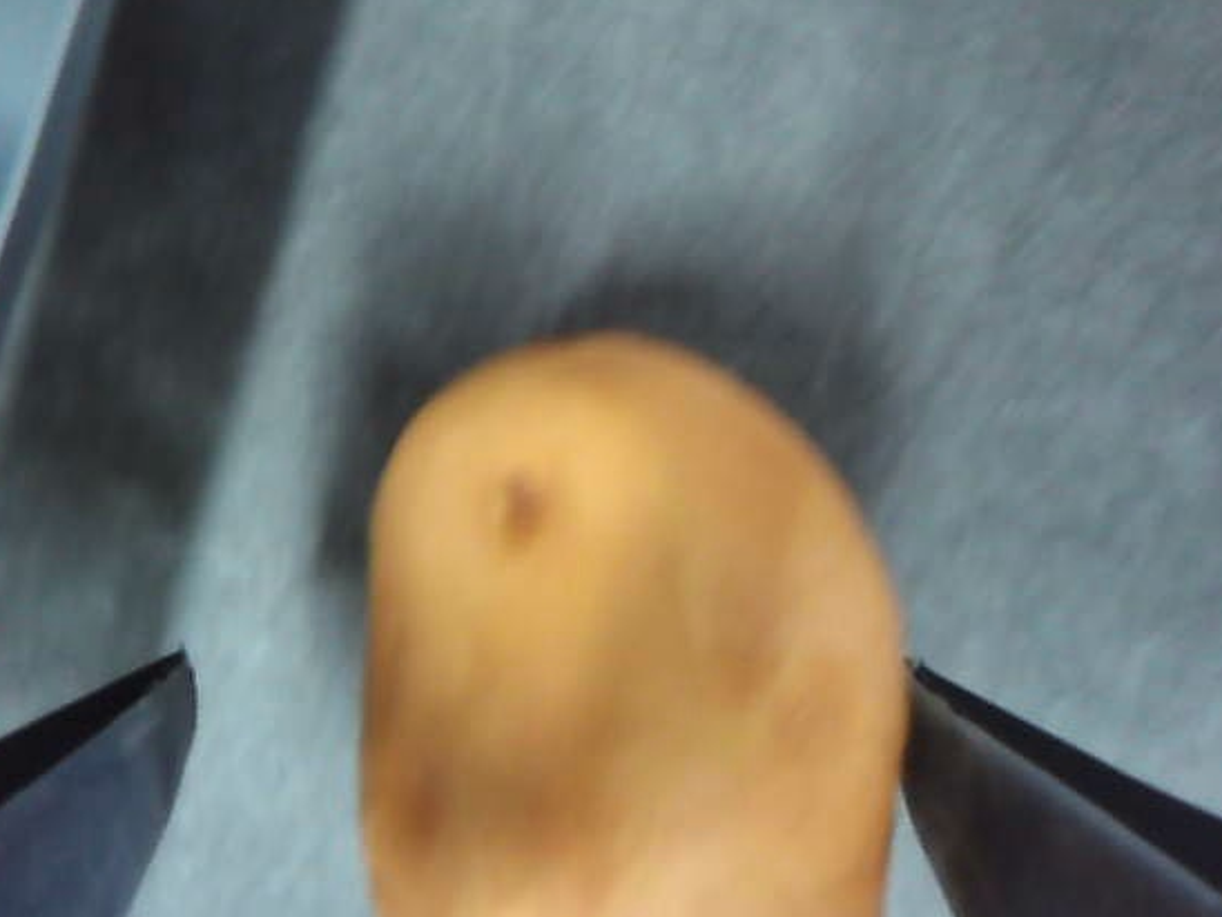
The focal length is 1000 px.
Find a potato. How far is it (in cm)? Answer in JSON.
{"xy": [638, 706], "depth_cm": 9.7}
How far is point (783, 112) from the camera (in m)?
0.146
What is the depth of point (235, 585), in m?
0.157
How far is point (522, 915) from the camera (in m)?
0.094
